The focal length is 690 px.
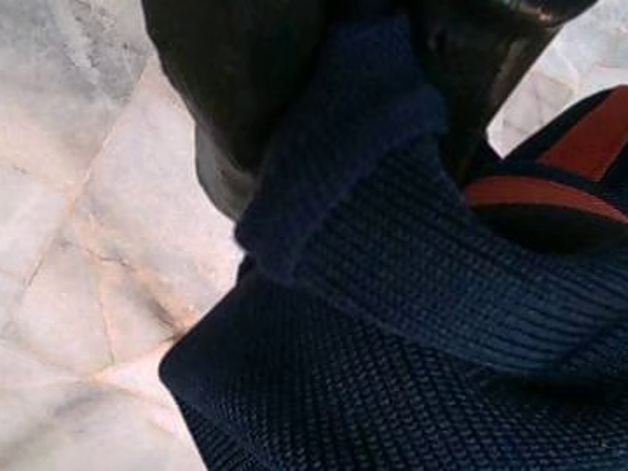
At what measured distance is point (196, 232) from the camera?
895mm

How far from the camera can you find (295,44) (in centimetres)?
6.1

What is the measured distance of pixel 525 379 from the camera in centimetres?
6.3

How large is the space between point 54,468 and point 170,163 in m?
0.547

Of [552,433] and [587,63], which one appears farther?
[587,63]

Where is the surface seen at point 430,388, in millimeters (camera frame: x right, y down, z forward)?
(10, 13, 60)

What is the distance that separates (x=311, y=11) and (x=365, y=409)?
35 mm

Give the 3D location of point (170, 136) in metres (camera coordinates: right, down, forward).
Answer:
(-0.171, -0.116, 0.824)

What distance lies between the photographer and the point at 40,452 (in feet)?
3.352

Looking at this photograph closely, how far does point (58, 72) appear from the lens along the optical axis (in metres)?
0.761

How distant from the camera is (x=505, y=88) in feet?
0.231

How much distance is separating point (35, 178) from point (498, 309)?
32.54 inches

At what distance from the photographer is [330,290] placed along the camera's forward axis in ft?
0.198

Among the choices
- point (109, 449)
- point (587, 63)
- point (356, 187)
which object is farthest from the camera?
point (109, 449)

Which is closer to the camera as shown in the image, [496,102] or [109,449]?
[496,102]

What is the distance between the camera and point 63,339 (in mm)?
926

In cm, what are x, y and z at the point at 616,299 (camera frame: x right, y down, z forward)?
(2.6, 0.6, 6.2)

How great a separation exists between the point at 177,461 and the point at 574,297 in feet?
3.688

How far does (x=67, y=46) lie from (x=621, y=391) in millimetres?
782

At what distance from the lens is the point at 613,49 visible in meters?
0.853

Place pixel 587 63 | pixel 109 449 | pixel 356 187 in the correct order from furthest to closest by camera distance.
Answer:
pixel 109 449 → pixel 587 63 → pixel 356 187
